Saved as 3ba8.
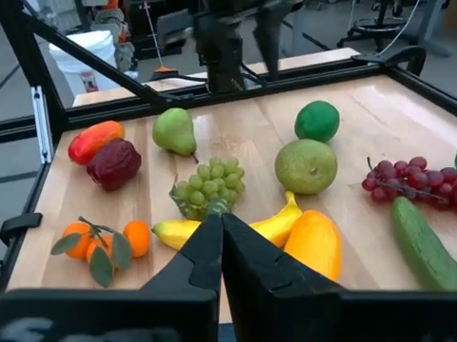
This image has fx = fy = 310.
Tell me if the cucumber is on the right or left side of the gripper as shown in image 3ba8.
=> right
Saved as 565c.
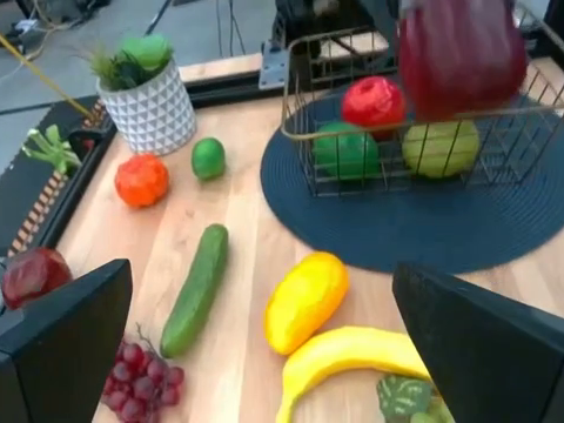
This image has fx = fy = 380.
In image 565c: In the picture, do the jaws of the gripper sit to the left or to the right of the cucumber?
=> right
